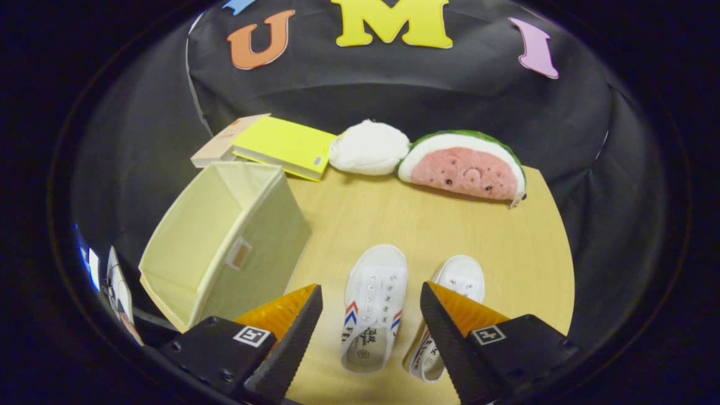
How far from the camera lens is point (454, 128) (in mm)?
503

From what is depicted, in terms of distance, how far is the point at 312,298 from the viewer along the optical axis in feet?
0.392

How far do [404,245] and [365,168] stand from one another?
19.3 centimetres

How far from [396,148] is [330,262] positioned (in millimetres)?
279

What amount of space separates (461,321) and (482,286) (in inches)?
8.06

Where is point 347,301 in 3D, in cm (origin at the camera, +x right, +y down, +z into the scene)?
(-1.9, 15.7, 24.3)

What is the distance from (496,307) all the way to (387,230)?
9.92 inches

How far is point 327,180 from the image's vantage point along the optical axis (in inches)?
17.51

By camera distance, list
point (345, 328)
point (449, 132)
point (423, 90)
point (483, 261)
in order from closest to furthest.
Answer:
point (345, 328)
point (483, 261)
point (449, 132)
point (423, 90)

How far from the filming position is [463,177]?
341 mm

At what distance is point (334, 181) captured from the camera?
44.1cm

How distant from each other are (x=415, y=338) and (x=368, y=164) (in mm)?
367

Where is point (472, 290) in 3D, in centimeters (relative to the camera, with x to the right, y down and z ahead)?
(15.8, 14.3, 22.1)

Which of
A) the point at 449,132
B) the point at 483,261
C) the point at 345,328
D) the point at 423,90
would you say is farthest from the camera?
the point at 423,90

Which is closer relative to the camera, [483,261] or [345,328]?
[345,328]

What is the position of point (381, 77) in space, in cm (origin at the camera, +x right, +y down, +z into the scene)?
(5.1, -39.4, 44.0)

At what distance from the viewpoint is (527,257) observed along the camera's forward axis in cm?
26.3

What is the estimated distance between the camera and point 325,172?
461 millimetres

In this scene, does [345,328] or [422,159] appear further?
[422,159]

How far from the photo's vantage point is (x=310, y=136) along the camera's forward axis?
0.480m

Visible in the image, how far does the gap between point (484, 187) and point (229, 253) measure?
0.430m

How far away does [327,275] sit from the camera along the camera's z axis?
11.64 inches

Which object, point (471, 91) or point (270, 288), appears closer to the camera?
point (270, 288)
